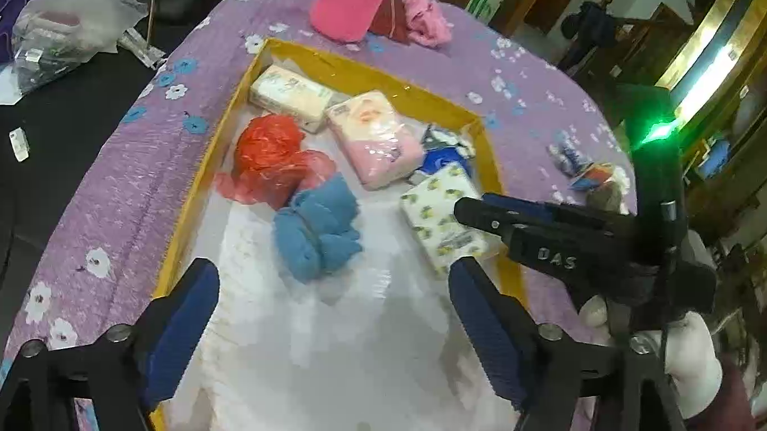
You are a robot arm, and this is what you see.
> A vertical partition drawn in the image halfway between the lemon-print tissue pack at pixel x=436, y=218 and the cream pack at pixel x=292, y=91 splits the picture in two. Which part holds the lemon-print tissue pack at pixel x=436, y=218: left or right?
Right
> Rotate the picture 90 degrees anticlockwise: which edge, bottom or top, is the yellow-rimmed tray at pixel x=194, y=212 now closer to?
Bottom
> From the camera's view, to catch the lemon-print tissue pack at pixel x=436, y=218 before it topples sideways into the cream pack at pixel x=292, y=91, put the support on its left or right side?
Left
